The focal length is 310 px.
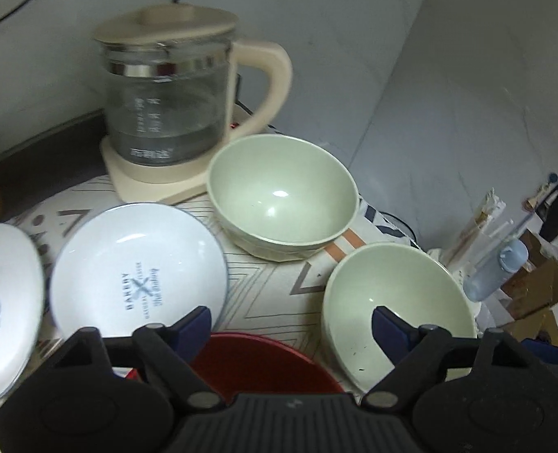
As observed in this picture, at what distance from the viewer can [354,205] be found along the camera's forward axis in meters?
0.299

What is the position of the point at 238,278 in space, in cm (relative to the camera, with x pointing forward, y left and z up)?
(30.6, 4.2, -5.3)

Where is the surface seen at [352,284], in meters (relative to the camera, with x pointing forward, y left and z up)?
(0.278, -0.070, -0.055)

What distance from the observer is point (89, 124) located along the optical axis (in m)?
0.366

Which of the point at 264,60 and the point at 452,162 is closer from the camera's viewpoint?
the point at 264,60

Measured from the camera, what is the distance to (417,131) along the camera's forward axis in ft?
2.789

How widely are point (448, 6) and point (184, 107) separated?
793mm

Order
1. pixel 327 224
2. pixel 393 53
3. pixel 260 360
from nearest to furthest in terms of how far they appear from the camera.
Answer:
1. pixel 260 360
2. pixel 327 224
3. pixel 393 53

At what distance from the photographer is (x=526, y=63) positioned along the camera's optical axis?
0.484 m

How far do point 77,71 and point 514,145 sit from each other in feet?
3.125

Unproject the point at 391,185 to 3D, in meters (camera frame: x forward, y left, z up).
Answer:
(1.020, -0.398, 0.149)

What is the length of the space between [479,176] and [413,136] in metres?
0.245

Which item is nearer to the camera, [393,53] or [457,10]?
[457,10]

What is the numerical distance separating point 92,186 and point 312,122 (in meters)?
0.592

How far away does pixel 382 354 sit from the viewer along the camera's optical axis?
28.1cm

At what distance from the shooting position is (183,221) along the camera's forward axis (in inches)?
11.95

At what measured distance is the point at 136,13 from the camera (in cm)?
25.0

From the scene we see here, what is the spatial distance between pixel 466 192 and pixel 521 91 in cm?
36.1

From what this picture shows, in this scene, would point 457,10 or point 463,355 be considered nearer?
point 463,355

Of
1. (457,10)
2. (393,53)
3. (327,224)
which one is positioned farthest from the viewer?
(393,53)

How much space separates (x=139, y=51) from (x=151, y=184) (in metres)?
0.158

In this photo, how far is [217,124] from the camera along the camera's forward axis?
323 millimetres

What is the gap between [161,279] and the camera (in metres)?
0.286
